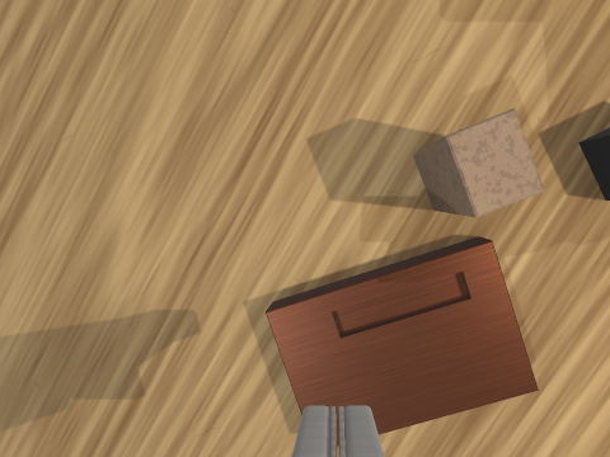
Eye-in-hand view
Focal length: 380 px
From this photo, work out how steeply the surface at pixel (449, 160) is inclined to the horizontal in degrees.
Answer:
89
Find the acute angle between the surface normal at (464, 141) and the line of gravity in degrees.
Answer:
0
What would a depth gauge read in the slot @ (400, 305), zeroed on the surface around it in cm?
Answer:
0.5
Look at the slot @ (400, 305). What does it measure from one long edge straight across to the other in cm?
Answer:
1.4
